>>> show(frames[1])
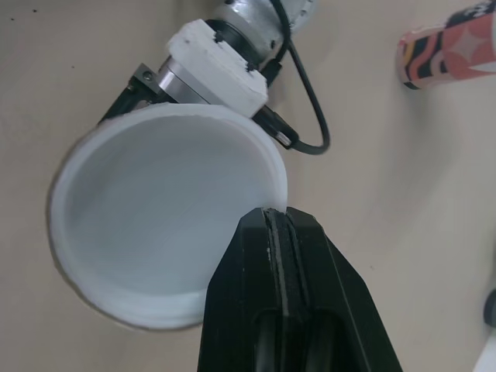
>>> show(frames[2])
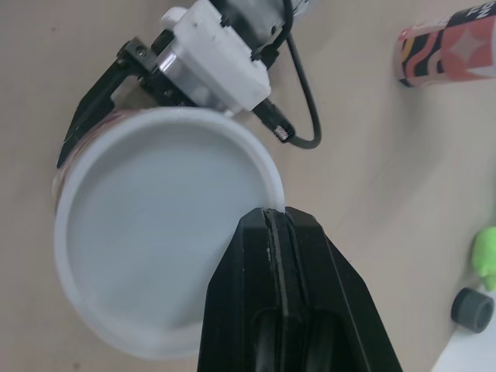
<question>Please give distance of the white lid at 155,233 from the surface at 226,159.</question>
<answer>About 3.2 cm, straight-line.</answer>
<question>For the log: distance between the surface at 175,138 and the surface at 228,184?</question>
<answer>Best guess: 2.2 cm.</answer>
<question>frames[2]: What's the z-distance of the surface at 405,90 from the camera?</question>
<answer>It's 34.6 cm away.</answer>
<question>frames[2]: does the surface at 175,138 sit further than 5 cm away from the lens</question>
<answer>yes</answer>
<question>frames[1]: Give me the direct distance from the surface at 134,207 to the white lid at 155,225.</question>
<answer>They're about 0.9 cm apart.</answer>
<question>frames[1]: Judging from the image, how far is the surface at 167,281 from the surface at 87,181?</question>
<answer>It comes to 4.1 cm.</answer>
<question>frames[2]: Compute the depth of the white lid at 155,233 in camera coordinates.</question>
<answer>Looks like 9.4 cm.</answer>
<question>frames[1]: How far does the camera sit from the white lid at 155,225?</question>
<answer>The camera is 9.9 cm from the white lid at 155,225.</answer>
